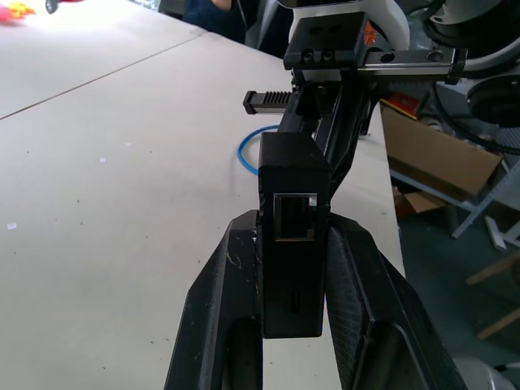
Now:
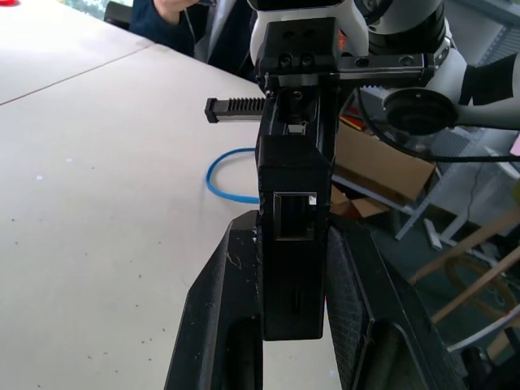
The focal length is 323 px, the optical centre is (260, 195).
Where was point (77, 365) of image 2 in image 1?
[140, 349]
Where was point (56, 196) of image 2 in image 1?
[117, 178]
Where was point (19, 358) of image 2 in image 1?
[86, 337]
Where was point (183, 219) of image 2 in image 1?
[240, 205]
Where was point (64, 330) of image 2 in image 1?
[127, 312]
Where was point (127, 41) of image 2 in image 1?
[180, 30]
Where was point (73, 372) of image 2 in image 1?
[136, 356]
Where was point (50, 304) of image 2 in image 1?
[113, 285]
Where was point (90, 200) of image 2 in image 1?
[149, 183]
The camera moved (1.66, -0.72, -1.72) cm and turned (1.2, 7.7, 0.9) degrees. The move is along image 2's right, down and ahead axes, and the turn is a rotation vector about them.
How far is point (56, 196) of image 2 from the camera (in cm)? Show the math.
Same point in image 1: (117, 178)
Lens distortion: small
Without the rotation = (117, 178) rotated by (-1.2, -7.7, -0.9) degrees = (61, 187)
Shift in y = 187 − 196 = -9 px, too small to triangulate
Depth ≈ 27.2 cm
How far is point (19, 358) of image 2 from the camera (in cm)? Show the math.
Same point in image 1: (86, 337)
Lens distortion: small
Without the rotation = (86, 337) rotated by (-1.2, -7.7, -0.9) degrees = (26, 362)
Shift in x = 26 − 19 = 7 px, too small to triangulate
Depth ≈ 17.4 cm
